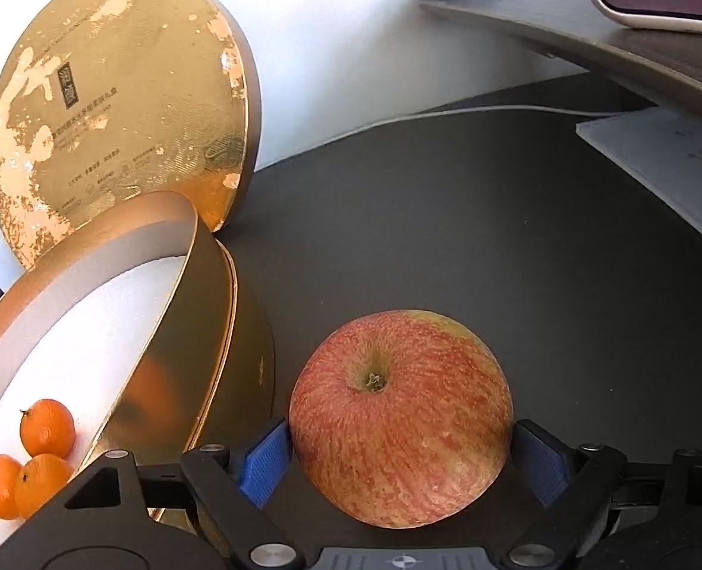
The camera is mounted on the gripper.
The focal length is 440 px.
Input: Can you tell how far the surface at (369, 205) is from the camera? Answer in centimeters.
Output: 34.1
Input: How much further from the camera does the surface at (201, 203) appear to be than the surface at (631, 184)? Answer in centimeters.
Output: 13.1
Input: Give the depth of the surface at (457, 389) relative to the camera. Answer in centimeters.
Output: 11.0
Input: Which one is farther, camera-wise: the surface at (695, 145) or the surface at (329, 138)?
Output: surface at (329, 138)
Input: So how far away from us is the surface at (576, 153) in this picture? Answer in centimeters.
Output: 30.0
